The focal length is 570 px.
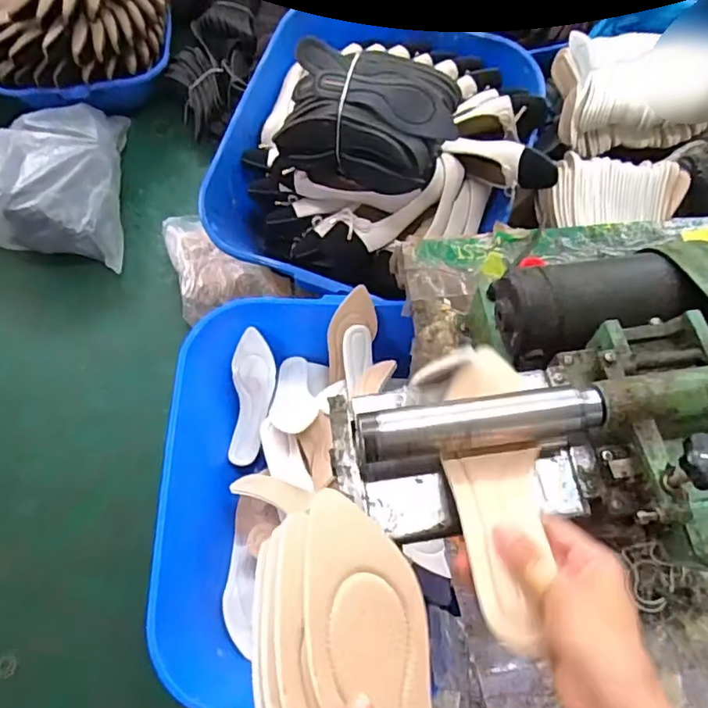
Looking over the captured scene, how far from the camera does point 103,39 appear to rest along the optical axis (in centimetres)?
151.9

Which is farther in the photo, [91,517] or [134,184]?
[134,184]

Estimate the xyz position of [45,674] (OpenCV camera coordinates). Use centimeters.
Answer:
(-62.6, 65.2, 115.1)

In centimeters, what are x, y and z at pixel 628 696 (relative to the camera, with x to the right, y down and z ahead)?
(13.8, 17.2, 28.4)

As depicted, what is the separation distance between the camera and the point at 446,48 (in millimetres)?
1095

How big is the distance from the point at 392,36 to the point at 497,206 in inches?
16.29

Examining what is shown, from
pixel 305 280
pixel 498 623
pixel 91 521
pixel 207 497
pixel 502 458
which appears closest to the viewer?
pixel 498 623

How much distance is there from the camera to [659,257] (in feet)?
1.816

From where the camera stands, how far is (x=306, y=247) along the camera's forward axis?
100.9 cm

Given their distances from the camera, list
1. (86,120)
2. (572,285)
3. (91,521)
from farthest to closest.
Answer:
(86,120) → (91,521) → (572,285)

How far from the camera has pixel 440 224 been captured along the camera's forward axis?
975 millimetres

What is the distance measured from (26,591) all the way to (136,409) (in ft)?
1.462

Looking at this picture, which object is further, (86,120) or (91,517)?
(86,120)

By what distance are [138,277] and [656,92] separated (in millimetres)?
1267

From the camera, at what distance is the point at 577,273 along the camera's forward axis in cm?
55.2

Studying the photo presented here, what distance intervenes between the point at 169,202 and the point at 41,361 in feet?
1.854

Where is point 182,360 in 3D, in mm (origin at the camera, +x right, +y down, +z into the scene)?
(-263, 10, 867)

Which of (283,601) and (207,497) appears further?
(207,497)

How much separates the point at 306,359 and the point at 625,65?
0.872m

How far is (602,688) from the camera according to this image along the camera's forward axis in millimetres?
292

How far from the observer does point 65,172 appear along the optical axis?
1420 mm

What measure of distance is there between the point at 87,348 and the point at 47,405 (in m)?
0.167

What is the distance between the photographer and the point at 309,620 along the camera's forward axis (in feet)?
0.960
